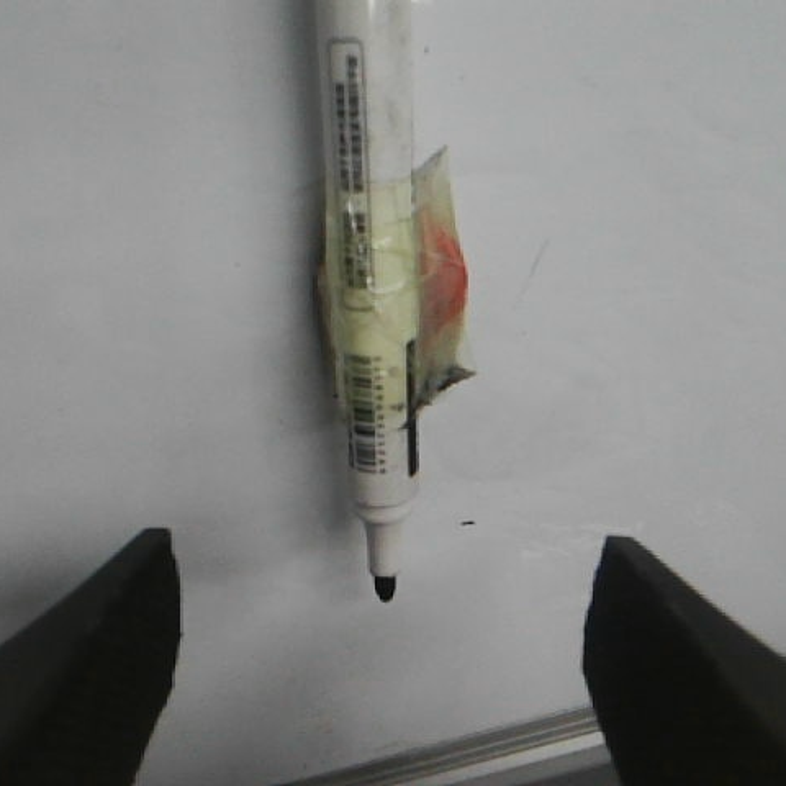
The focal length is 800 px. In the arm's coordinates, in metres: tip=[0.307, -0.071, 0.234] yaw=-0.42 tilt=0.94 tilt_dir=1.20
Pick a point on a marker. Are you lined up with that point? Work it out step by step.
Marker: pixel (361, 33)
Spot straight below the gripper: (397, 724)
Offset right in the picture ≈ -0.003 m
Offset up in the picture ≈ 0.075 m
Picture right, in the arm's axes = (cos(yaw), sin(yaw)) = (cos(-0.42), sin(-0.42)) = (0.913, -0.408)
Picture up, in the arm's axes = (-sin(yaw), cos(yaw)) = (0.408, 0.913)
Move = offset right * picture right + offset up * picture up = -0.003 * (0.913, -0.408) + 0.075 * (0.408, 0.913) = (0.028, 0.070) m
Target = tip + move = (0.307, -0.071) + (0.028, 0.070) = (0.335, -0.001) m
Length of the move = sqrt(0.028^2 + 0.070^2) = 0.075 m
Lined up (within 0.02 m)? 0.075 >= 0.02, so no
